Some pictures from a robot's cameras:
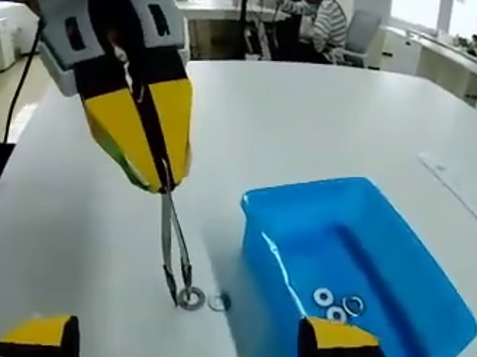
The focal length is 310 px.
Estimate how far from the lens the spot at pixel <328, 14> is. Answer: It's roughly 77.4 inches from the lens.
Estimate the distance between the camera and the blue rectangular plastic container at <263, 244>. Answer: The blue rectangular plastic container at <263, 244> sits about 7.8 inches away.
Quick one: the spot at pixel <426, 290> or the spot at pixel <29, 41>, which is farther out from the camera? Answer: The spot at pixel <29, 41>, I'd say.
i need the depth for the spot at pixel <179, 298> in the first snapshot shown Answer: Looks like 7.9 inches.
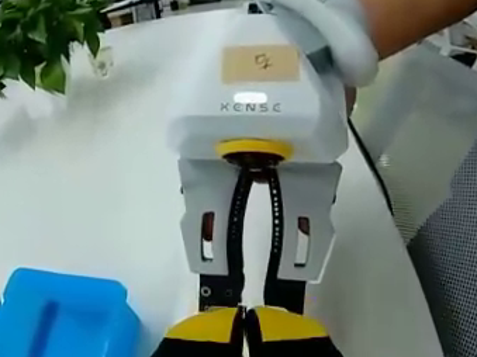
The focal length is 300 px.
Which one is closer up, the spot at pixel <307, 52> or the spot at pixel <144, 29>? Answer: Should be the spot at pixel <307, 52>.
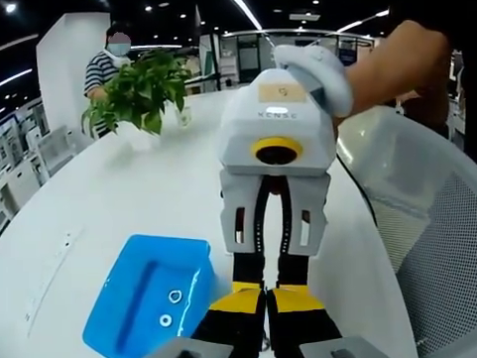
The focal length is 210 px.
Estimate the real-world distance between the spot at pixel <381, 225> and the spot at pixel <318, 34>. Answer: roughly 255.0 inches
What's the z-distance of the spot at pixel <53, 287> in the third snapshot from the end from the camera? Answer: It's about 7.3 inches away.
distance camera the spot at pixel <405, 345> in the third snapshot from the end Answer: 7.1 inches or so.
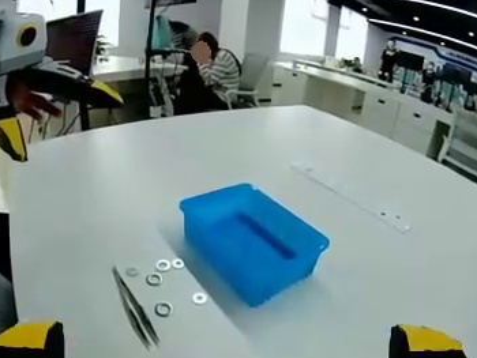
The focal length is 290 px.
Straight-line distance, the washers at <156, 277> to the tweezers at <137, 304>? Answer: I'd say 1.8 inches.
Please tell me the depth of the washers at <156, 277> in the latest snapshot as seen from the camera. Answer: Looks like 12.5 inches.
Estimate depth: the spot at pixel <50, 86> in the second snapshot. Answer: Somewhere near 19.5 inches.
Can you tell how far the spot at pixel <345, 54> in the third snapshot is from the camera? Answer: About 187.1 inches from the camera.
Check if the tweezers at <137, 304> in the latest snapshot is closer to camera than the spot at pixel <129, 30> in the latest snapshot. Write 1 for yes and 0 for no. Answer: 1
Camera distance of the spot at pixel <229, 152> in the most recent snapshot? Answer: 27.1 inches or so.
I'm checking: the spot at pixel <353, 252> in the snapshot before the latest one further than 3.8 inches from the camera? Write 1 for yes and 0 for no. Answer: 1
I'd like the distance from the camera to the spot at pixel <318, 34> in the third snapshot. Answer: The camera is 185.2 inches from the spot at pixel <318, 34> in the third snapshot.
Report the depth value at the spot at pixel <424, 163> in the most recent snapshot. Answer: Roughly 33.3 inches.
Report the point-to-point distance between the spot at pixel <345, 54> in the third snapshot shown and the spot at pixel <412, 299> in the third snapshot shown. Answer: Just about 259.8 inches.
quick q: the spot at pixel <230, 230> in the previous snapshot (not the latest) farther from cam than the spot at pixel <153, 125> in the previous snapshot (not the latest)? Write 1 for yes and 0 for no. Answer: 0
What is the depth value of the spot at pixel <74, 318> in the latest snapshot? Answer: Somewhere near 9.5 inches.
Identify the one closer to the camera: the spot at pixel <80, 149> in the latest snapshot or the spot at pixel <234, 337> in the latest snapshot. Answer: Should be the spot at pixel <234, 337> in the latest snapshot.
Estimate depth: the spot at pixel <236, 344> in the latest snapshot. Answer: Close to 9.9 inches.
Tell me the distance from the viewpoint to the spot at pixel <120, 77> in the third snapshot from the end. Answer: Approximately 28.0 inches.
